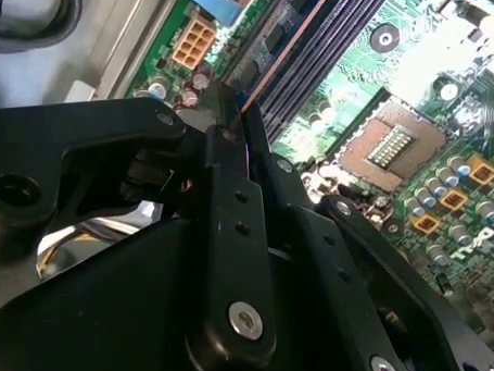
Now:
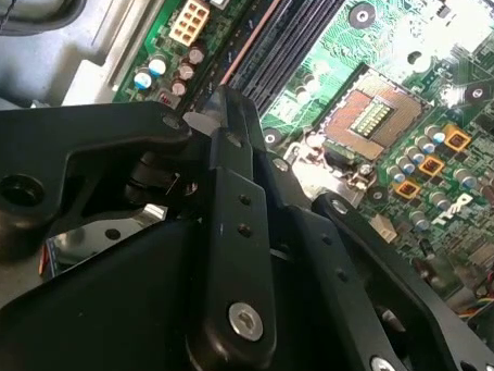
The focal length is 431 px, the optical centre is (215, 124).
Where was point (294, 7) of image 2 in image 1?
[311, 28]
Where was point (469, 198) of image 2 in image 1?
[491, 232]
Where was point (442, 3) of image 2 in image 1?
[474, 26]
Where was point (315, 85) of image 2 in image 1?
[331, 113]
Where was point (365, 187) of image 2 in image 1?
[380, 221]
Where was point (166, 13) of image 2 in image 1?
[168, 32]
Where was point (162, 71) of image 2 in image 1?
[162, 95]
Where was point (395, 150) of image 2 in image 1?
[415, 182]
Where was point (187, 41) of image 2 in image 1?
[191, 65]
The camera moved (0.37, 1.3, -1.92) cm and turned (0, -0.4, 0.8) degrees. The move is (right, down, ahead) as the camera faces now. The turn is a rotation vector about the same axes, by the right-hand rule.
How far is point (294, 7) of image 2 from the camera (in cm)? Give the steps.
Match in image 1: (311, 28)
Lens distortion: small
With the camera's turn undone = (311, 28) rotated by (0, 0.4, -0.8) degrees = (313, 26)
Disparity in x = 313 - 294 = 19 px
Pixels from centre = 313 - 215 = 98 px
Depth = (focal length × move right - pixels from centre × move ahead) / disparity = (431 × 0.37 - 98 × (-1.92)) / 19 = (159.47 - (-188.16)) / 19 = 347.63 / 19 = 18.3 cm
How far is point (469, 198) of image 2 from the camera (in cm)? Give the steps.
Match in image 1: (491, 232)
Lens distortion: small
With the camera's turn undone = (491, 232) rotated by (0, 0.4, -0.8) degrees = (497, 229)
Disparity in y = 229 - 198 = 31 px
Pixels from centre = 229 - 124 = 105 px
Depth = (focal length × move down - pixels from centre × move ahead) / disparity = (431 × 1.3 - 105 × (-1.92)) / 31 = (560.3 - (-201.6)) / 31 = 761.9 / 31 = 24.6 cm
